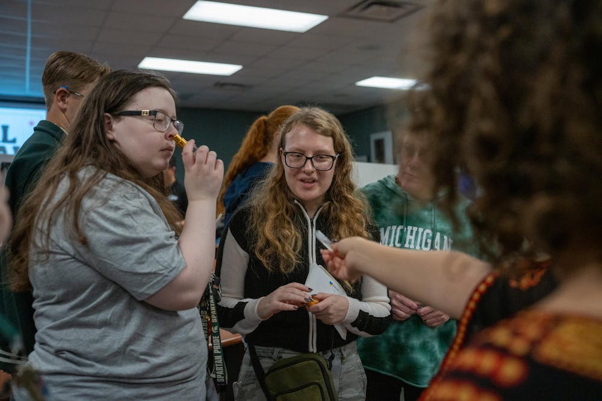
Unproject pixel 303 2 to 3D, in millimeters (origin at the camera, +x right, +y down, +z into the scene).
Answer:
(19, -1782, 4641)

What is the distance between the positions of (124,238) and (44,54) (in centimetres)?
610

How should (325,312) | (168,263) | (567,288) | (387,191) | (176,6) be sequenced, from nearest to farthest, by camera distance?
1. (567,288)
2. (168,263)
3. (325,312)
4. (387,191)
5. (176,6)

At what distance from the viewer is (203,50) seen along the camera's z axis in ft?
20.6

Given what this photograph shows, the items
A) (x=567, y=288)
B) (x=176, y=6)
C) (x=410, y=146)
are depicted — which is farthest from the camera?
(x=176, y=6)

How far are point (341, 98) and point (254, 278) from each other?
8133 mm

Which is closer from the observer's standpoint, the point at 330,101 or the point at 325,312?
the point at 325,312

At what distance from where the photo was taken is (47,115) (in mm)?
1882

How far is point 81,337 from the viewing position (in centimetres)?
106

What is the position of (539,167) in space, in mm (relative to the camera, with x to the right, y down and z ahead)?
(234, -33, 506)

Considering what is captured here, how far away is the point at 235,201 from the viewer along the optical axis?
7.60ft

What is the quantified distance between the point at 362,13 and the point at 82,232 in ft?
14.7

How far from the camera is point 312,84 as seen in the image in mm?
8172

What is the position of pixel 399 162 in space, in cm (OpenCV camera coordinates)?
(24, -10, 128)

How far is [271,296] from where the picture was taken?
4.66 feet

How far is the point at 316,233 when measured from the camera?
1575 millimetres

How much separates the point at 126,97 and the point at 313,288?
71cm

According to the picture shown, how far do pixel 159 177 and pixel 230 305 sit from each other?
429 mm

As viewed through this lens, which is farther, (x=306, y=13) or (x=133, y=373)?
(x=306, y=13)

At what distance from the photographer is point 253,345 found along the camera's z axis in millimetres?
1511

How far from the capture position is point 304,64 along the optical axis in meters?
6.96

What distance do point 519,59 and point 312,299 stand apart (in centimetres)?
100

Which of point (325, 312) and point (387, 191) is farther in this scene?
point (387, 191)
